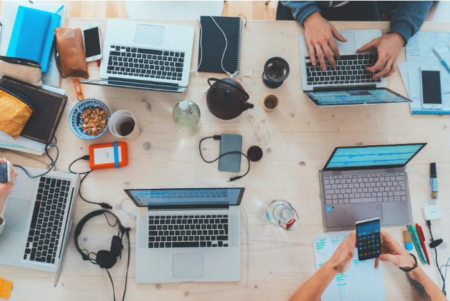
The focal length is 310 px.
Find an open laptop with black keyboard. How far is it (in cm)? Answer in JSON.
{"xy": [187, 234], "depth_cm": 102.6}
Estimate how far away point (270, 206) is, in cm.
105.5
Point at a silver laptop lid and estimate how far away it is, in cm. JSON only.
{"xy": [185, 197], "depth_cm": 97.2}
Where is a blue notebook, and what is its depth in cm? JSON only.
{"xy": [33, 35], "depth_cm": 106.1}
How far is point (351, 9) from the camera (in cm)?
135.5
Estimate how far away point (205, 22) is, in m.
1.14
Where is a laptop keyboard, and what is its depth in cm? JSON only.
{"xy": [46, 220], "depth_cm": 100.6}
